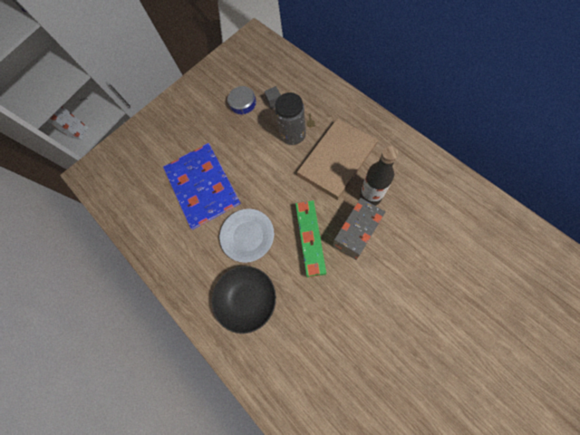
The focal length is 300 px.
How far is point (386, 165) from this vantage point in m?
0.60

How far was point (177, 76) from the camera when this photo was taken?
1594 mm

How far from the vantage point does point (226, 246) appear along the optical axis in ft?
2.56

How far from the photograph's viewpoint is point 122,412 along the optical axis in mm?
473

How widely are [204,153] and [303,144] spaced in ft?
0.97

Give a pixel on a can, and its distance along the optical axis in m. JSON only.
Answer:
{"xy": [242, 100], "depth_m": 0.898}

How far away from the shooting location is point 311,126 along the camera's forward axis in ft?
2.90

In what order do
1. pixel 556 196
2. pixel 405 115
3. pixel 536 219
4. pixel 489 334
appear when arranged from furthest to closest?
pixel 405 115 > pixel 556 196 > pixel 536 219 > pixel 489 334

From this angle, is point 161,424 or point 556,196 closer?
point 161,424

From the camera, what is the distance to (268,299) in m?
0.73

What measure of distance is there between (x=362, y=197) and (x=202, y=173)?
1.512ft

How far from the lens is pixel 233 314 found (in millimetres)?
735

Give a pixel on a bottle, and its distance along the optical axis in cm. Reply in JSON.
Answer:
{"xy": [379, 177], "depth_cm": 64.5}

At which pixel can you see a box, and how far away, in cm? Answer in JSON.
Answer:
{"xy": [311, 239], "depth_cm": 74.5}

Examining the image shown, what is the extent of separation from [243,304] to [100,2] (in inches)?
49.41

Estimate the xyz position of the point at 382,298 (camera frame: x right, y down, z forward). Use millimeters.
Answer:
(227, 198, 721)

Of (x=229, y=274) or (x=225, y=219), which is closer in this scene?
(x=229, y=274)

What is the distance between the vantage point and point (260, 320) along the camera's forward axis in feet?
2.34

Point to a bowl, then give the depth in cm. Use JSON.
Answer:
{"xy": [244, 299], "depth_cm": 74.7}

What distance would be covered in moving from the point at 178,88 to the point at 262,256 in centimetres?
64.4

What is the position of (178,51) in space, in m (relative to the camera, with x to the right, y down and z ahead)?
(-0.832, -1.246, 2.211)
